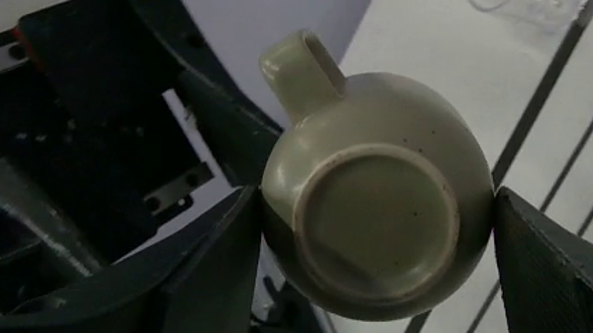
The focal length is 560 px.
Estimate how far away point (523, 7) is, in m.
0.468
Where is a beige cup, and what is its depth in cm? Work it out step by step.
Position in the image: (377, 181)
Endpoints: (376, 74), (379, 320)
Span in the image = √((379 − 376)² + (320 − 74)²) = 246 px
Physical span ≈ 6.1 cm
Depth = focal length × physical span ÷ span in the image = 560 × 6.1 ÷ 246 = 13.9 cm
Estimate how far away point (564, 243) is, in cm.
10.4
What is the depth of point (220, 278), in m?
0.107
